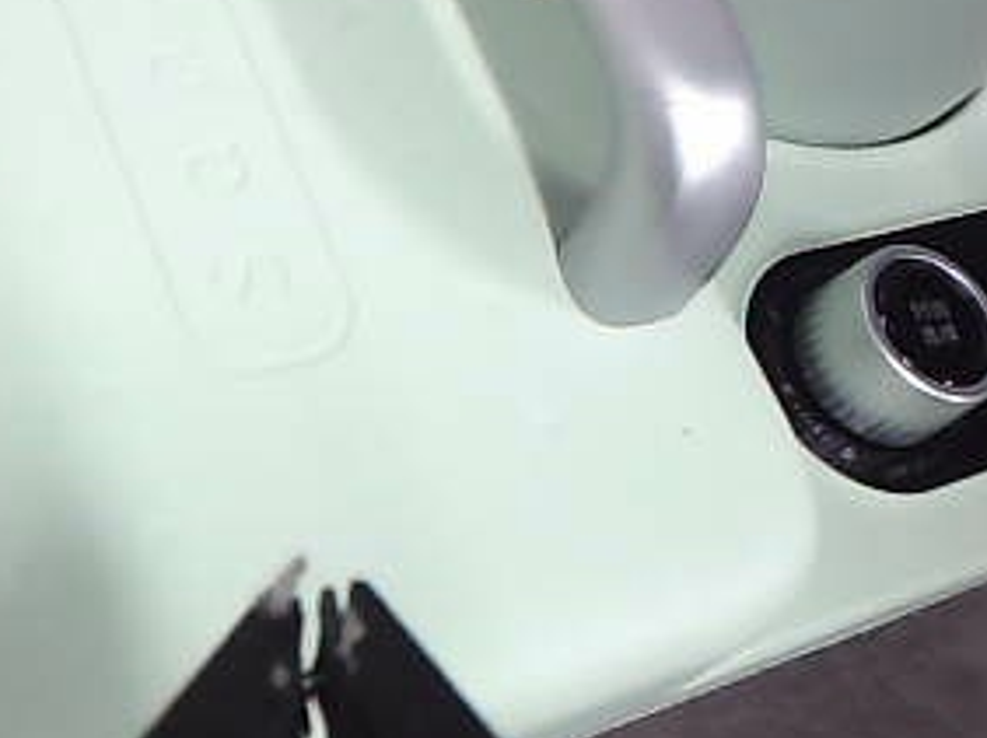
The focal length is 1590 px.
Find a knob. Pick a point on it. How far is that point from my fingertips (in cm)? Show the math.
Where the fingertips would meet: pixel (330, 638), depth ≈ 12.3 cm
Knob: pixel (901, 341), depth ≈ 28.8 cm
Forward = object depth − fingertip depth = 28.8 − 12.3 = 16.5 cm
Right of the fingertips ≈ 10.4 cm
Down from the fingertips ≈ -1.4 cm
Distance = √(forward² + right² + down²) = √(16.5² + 10.4² + (-1.4)²) = 19.6 cm
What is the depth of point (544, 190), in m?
0.254
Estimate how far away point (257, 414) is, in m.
0.217
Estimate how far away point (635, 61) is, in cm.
22.7
